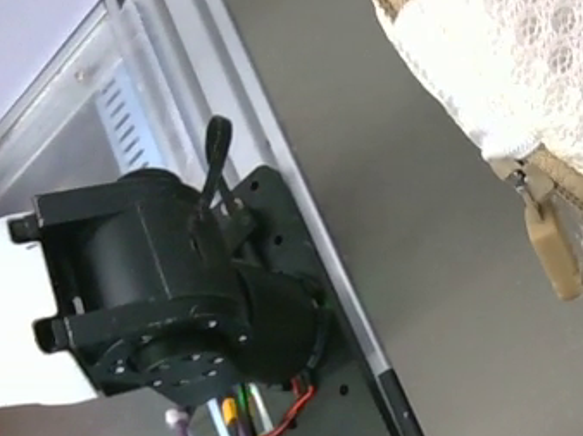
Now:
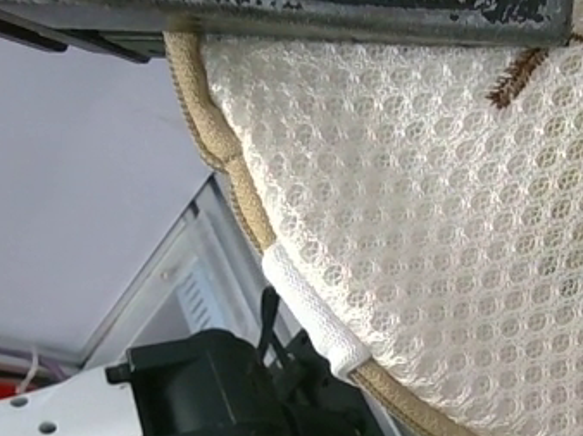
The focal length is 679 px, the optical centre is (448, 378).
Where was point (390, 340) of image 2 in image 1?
moved
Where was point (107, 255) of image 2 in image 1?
[4, 39]
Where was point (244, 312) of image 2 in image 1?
[181, 139]
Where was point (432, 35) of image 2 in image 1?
moved
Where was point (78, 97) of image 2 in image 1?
out of view
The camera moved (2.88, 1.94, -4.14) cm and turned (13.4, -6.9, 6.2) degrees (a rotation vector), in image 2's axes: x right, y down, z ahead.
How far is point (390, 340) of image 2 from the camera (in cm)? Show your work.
In image 1: it moved, so can't triangulate
Estimated depth ≈ 10.9 cm
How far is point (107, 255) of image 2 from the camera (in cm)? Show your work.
In image 1: (4, 39)
Lens distortion: too large to triangulate
Estimated depth ≈ 60.8 cm
